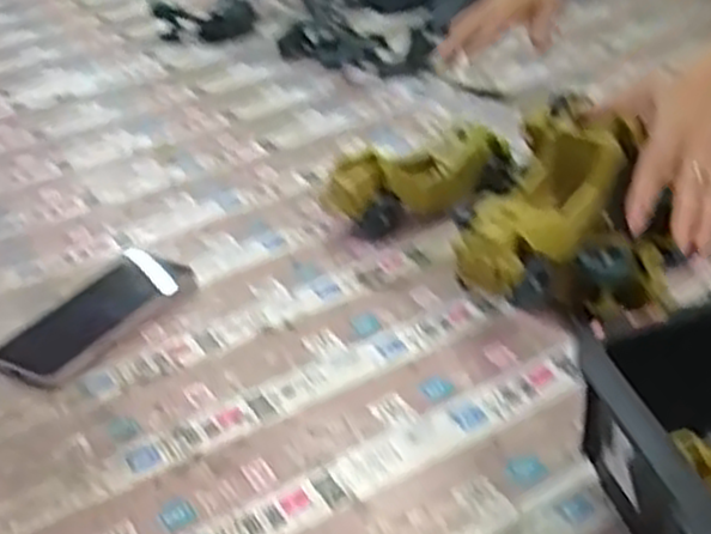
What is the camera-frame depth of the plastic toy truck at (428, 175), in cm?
78.6
